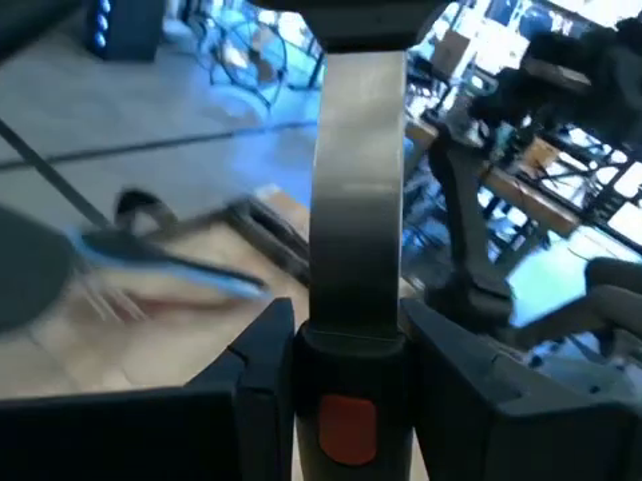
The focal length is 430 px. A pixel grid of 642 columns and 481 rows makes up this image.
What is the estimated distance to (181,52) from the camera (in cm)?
394.6

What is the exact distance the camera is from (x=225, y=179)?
8.181 ft

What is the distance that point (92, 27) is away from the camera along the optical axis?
3.034 m

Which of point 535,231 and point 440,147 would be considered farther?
point 535,231

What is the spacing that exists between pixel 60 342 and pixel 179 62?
384.0 centimetres

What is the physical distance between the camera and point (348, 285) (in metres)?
0.083

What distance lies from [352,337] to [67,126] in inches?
103.42

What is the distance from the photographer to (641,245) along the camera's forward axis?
5.195ft

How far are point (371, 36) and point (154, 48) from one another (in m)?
3.814

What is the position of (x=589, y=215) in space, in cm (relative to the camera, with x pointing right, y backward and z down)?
(103.0, -165.6, -9.5)

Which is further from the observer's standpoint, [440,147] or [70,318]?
[440,147]

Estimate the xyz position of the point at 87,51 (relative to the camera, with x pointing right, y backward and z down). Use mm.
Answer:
(-1685, -3106, -1366)

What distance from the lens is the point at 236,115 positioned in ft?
10.890

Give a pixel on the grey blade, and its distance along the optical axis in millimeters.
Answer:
[357,175], 82 millimeters

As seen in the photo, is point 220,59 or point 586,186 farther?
point 220,59

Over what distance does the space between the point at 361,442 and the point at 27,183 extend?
214.3 cm

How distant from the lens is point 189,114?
117.90 inches

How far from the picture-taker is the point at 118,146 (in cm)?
230.9
